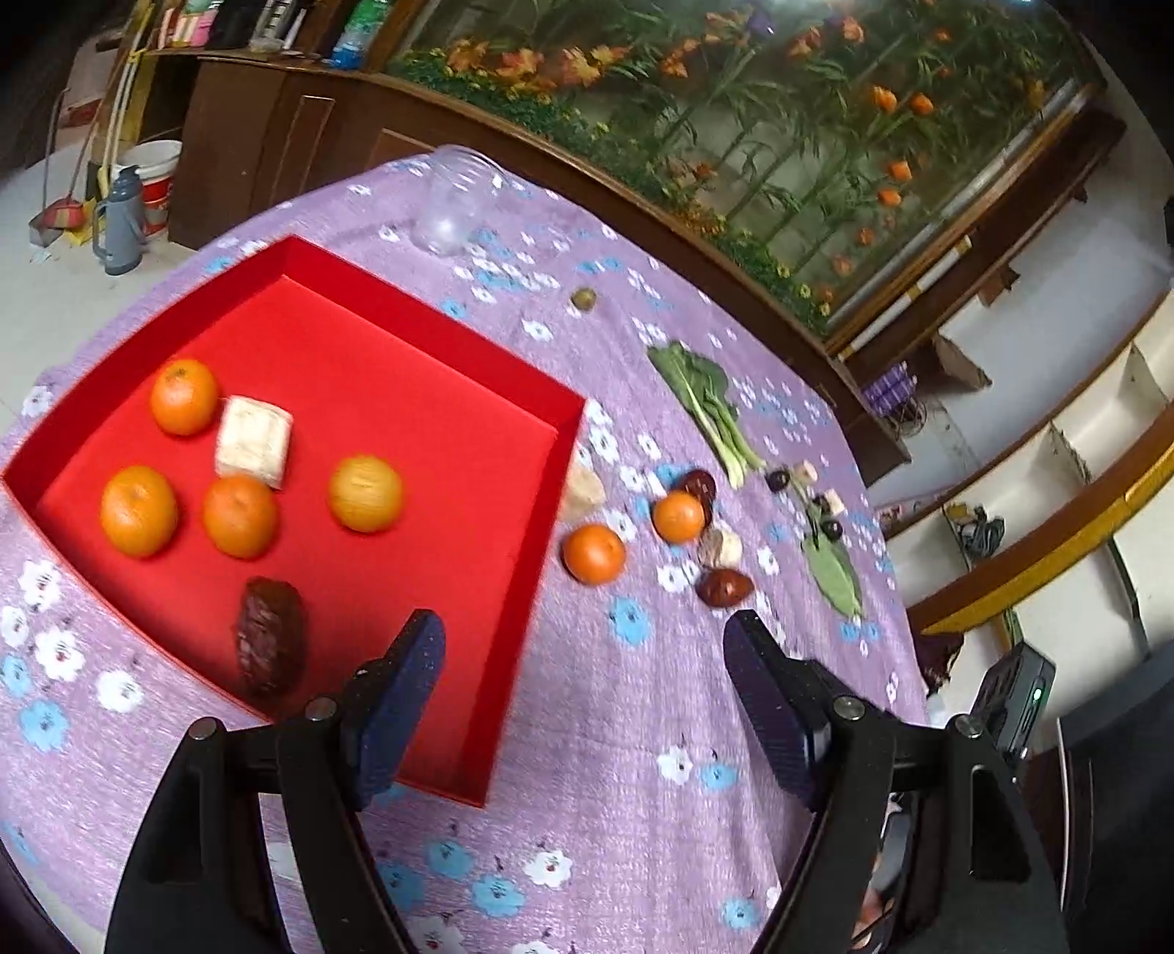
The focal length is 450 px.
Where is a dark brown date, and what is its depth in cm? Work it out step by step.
Position in the image: (723, 588)
Opposite edges: (707, 605), (740, 572)
Size in pixels = sqrt((740 - 707)^2 + (605 - 572)^2) = 47 px
Real size: about 3.1 cm
Depth = focal length * real size / size in pixels = 450 * 3.1 / 47 = 29.7 cm
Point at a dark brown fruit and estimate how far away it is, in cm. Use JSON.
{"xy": [271, 624], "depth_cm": 12.2}
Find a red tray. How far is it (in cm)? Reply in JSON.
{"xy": [295, 329], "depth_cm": 21.7}
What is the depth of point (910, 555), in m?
1.288
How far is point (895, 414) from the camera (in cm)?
147.7
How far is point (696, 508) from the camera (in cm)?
28.7
